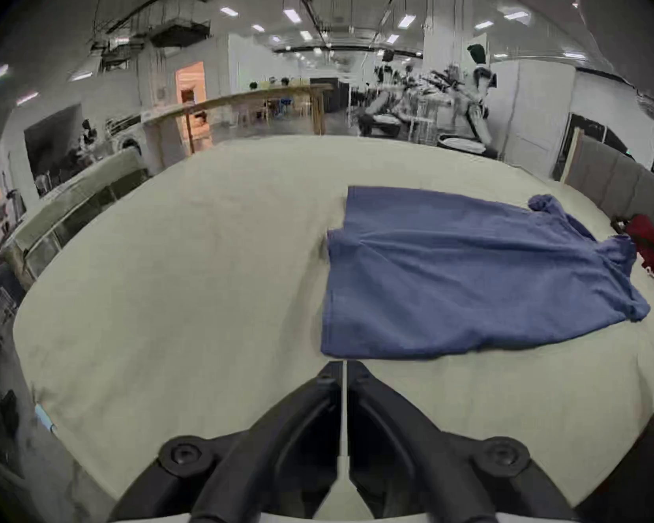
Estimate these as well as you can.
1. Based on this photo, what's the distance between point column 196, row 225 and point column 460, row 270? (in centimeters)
38.5
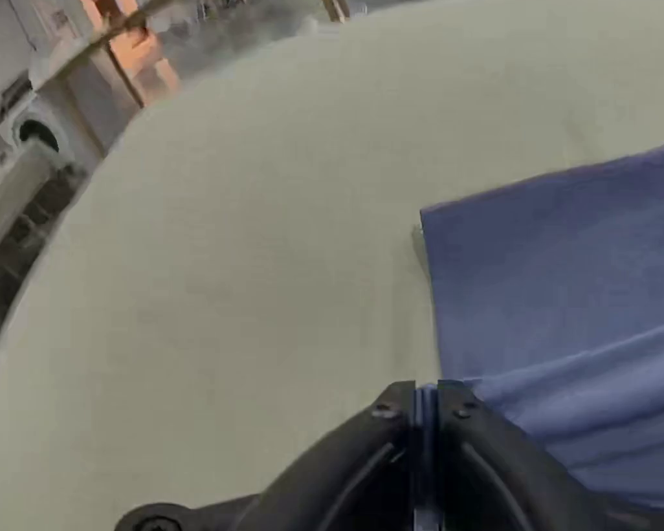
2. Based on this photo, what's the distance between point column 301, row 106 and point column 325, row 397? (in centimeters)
41.1
